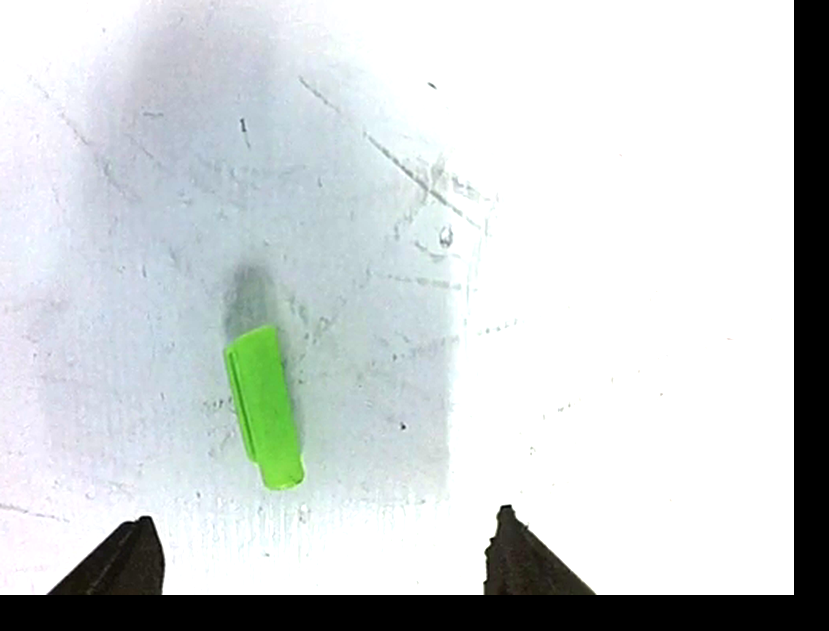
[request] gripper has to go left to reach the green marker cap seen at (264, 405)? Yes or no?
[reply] Yes
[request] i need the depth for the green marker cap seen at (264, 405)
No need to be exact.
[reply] 14 cm
